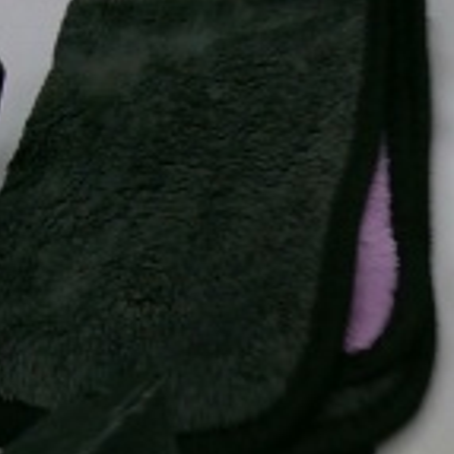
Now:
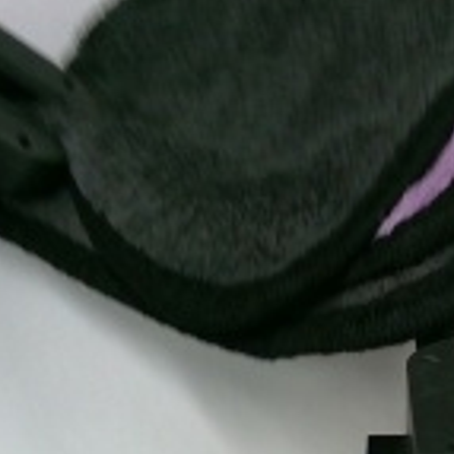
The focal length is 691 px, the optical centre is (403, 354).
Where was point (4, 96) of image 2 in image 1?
moved
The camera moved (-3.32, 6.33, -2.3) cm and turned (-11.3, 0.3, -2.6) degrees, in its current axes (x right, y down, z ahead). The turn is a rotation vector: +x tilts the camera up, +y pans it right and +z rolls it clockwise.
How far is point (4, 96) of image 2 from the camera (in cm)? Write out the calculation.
Match in image 1: it moved, so can't triangulate
Depth by eye ≈ 16.9 cm
